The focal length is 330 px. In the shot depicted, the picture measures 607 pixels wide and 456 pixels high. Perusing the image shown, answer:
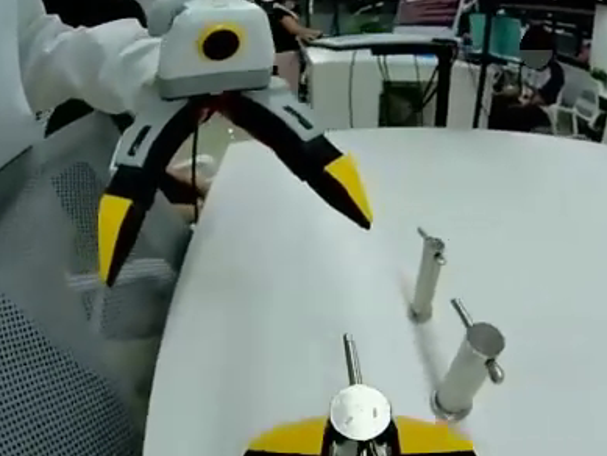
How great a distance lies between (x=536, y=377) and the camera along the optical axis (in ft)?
0.518

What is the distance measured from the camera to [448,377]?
144 mm

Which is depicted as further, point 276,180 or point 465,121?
point 465,121

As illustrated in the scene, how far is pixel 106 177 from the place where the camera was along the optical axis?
26.8 cm

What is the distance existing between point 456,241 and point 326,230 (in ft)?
0.405

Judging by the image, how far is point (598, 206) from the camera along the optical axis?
325mm

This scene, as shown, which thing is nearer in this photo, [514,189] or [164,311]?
[164,311]

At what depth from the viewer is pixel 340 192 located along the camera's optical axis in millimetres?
204

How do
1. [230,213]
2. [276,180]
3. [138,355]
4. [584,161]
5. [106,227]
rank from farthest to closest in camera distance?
[584,161]
[276,180]
[230,213]
[138,355]
[106,227]

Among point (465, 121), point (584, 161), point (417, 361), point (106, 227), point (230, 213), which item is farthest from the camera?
point (465, 121)

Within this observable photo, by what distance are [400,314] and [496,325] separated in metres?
0.073

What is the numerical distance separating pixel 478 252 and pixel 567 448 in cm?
19.0

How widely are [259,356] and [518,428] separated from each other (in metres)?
0.170

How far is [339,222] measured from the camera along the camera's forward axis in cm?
32.5

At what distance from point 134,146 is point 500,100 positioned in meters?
2.492

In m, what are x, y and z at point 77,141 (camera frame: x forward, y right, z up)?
(0.240, -0.205, 0.084)

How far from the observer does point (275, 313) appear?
23.4 centimetres

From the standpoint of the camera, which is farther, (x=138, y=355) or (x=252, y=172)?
(x=252, y=172)

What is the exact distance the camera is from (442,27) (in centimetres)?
56.3

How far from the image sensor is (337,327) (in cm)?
21.7

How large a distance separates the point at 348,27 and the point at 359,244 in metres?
5.072

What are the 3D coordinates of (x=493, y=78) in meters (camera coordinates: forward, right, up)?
(1.806, 1.231, 1.065)

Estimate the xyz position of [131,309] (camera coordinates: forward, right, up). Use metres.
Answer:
(0.255, -0.152, -0.066)
